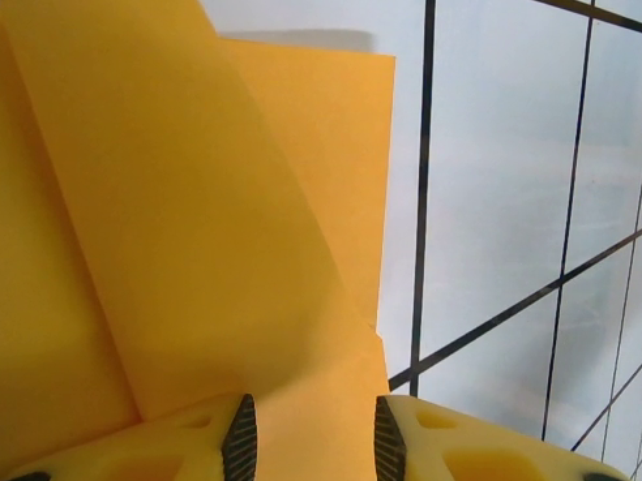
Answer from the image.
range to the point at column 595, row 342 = 25.7 centimeters
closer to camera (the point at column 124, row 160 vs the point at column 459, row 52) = The point at column 124, row 160
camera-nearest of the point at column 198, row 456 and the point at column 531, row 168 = The point at column 198, row 456
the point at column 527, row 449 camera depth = 7.0 centimeters
